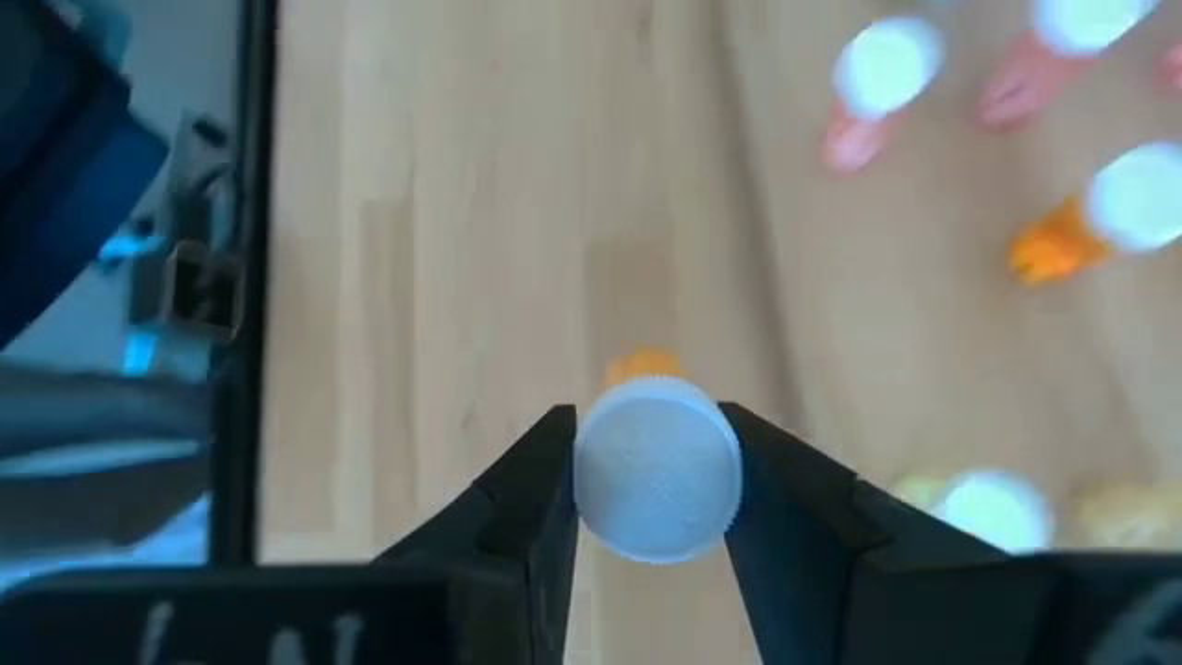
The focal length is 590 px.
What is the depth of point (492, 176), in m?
0.330
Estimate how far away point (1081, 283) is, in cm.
21.9
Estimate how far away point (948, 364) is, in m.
0.225
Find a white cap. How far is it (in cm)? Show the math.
Location: (658, 460)
Edges: (658, 377), (658, 562)
Apparent size = 562 - 377 = 185 px
True size ≈ 2.8 cm
Distance from the camera = focal length × true size / apparent size = 590 × 2.8 / 185 = 8.9 cm
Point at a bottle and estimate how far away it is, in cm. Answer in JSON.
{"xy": [1114, 220], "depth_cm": 16.6}
